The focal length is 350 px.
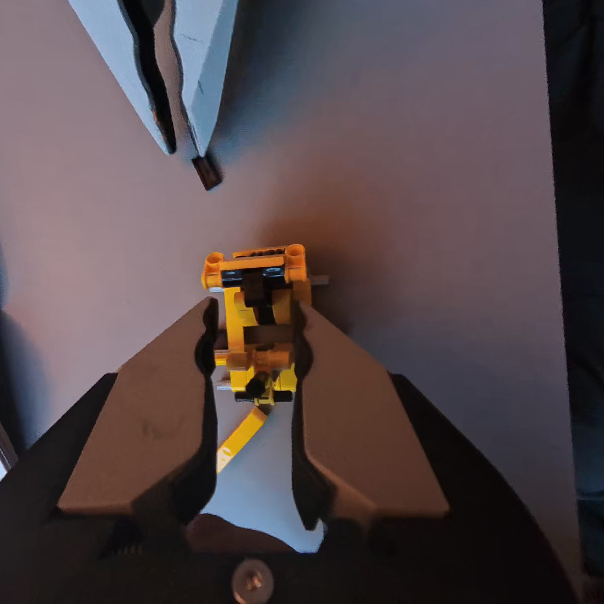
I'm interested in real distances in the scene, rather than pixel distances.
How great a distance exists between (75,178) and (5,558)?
0.596ft

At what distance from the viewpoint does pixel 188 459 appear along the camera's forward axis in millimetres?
66

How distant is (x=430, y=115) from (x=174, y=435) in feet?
0.549

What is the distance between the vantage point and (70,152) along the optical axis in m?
0.177

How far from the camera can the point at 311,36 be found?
173 mm

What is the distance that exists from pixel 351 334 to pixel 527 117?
0.114 m

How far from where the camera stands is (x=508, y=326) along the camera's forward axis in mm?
168

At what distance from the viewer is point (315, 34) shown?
0.568 feet

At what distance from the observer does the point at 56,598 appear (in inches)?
1.58

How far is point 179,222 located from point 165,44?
3.29 inches

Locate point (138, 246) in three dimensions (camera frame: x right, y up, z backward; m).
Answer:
(-0.085, 0.027, -0.175)

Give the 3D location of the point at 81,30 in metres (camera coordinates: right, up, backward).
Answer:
(-0.111, 0.133, -0.178)

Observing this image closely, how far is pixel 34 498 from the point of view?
5.5cm

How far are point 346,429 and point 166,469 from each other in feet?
0.127

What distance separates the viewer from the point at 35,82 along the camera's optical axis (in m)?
0.178

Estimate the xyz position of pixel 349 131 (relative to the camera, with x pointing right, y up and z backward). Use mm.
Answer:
(19, 75, -172)

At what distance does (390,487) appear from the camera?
0.216ft

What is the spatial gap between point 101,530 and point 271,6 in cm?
21.0
